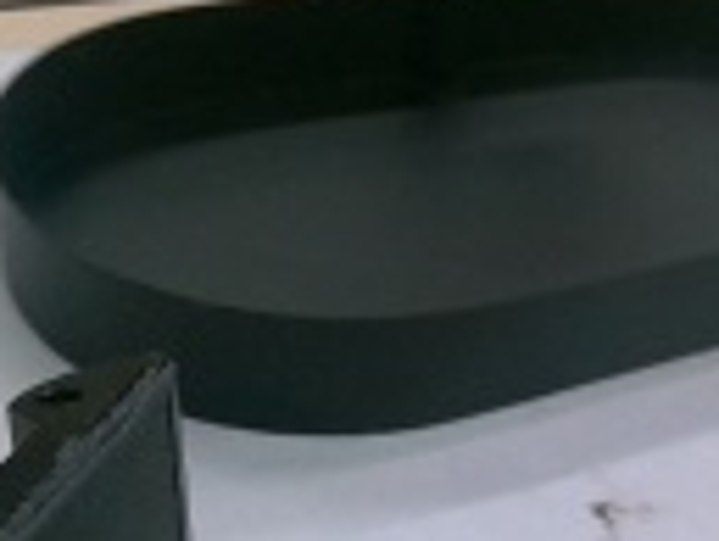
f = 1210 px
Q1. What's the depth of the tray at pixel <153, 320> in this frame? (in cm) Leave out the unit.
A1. 24.8

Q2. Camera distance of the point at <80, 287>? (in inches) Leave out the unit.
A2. 10.1

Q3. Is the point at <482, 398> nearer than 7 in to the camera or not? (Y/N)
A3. N.

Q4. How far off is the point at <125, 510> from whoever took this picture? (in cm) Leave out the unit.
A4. 9.1

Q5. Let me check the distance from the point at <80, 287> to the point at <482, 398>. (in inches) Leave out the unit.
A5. 3.4

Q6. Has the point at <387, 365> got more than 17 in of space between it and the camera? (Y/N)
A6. N.

